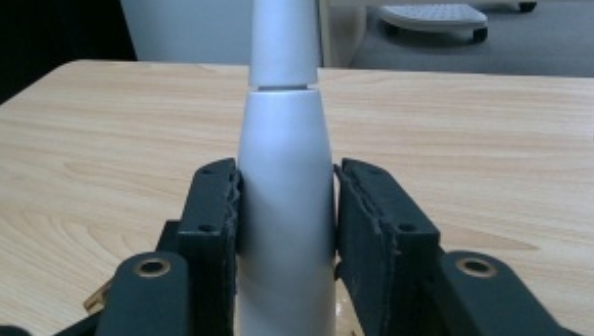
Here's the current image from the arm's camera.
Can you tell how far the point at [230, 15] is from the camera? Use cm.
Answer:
136.7 cm
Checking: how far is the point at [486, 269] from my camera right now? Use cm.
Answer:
7.3 cm
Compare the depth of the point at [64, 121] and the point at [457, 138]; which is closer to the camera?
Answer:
the point at [457, 138]
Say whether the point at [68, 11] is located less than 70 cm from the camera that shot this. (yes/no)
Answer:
no
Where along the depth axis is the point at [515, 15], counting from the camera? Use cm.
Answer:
189.7 cm
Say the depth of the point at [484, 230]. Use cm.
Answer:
24.9 cm
